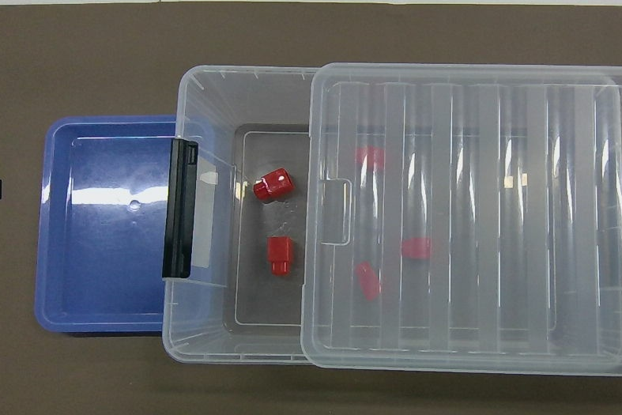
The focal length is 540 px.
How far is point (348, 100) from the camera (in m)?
0.697
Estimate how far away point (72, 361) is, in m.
0.839
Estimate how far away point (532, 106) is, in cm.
69.6
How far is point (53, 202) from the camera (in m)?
0.840
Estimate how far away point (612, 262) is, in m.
0.677
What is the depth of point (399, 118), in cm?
70.2
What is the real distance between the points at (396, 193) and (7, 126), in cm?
66.9
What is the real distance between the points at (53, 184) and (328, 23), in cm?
50.4
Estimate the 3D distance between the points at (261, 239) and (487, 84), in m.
0.411
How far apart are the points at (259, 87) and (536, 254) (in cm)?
51.8
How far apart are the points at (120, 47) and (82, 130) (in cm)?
15.3
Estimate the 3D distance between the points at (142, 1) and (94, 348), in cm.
56.7
